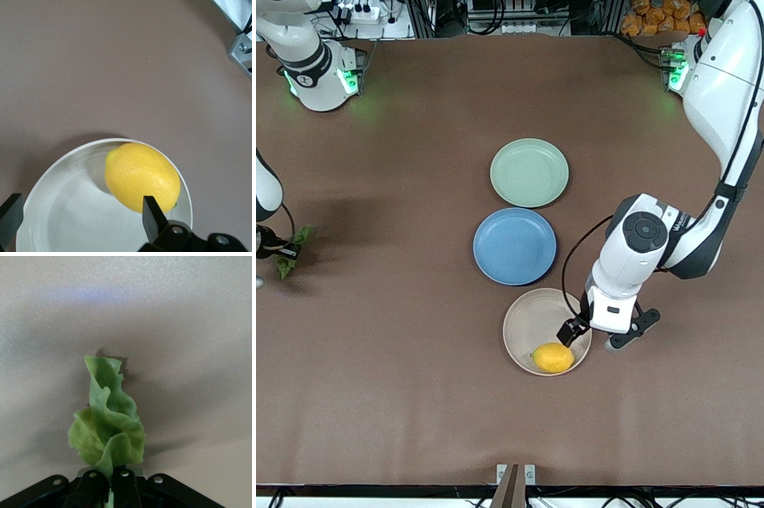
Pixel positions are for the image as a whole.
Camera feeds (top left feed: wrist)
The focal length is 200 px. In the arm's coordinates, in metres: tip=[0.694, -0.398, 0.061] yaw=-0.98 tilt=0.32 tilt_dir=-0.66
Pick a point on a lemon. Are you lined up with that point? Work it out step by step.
Lemon: at (142, 177)
Where the gripper would land: (71, 187)
Offset right in the image ≈ 0.054 m
Offset up in the image ≈ 0.018 m
Image right, in the arm's axes = (cos(yaw), sin(yaw)) = (cos(-0.98), sin(-0.98)) = (0.557, -0.830)
Image up, in the arm's axes = (-sin(yaw), cos(yaw)) = (0.830, 0.557)
Move = offset right × image right + offset up × image up = 0.054 × (0.557, -0.830) + 0.018 × (0.830, 0.557) = (0.045, -0.035) m
Target = tip + move = (0.694, -0.398) + (0.045, -0.035) = (0.739, -0.433) m
Distance to move = √(0.045² + (-0.035)²) = 0.057 m
Lined up (within 0.02 m)? 0.057 ≥ 0.02, so no
